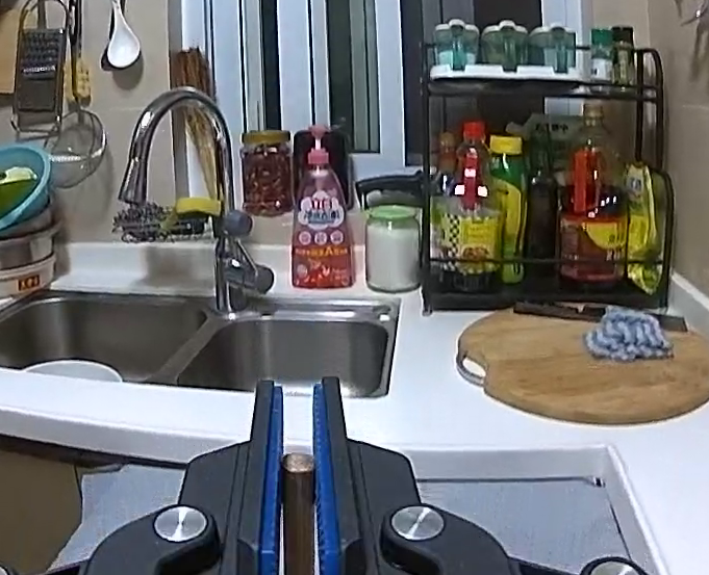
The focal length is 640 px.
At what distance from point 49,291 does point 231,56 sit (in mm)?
596

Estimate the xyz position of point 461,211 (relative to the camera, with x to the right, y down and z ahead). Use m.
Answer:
(0.165, -0.115, 0.966)

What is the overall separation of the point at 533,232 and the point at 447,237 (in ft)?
0.510

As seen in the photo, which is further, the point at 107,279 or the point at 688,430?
the point at 107,279

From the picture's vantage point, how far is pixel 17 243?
1.053 metres

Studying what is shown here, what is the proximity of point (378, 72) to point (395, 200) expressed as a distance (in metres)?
0.256

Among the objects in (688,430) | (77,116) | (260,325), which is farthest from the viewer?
(77,116)

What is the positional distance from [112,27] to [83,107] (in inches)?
6.74

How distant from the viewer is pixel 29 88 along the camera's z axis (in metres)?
1.126

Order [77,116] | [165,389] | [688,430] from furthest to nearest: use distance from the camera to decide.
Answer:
[77,116] > [165,389] > [688,430]

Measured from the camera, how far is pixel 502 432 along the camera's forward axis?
2.094 feet

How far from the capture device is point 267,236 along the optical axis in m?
1.170

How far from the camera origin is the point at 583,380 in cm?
70.0

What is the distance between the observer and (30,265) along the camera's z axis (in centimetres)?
108.7

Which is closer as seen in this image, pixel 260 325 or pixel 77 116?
pixel 260 325

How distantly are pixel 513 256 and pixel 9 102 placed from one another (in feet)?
3.409

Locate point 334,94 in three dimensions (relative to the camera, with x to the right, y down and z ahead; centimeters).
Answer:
(-3.5, -37.7, 120.8)

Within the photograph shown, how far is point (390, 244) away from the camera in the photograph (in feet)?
3.548

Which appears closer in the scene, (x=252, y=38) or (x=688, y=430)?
(x=688, y=430)

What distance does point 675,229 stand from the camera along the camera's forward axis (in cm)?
93.1

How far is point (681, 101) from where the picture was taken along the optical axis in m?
0.875

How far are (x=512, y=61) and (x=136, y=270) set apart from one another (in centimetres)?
80.1

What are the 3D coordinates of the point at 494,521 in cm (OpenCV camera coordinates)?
(13.1, 21.6, 55.4)
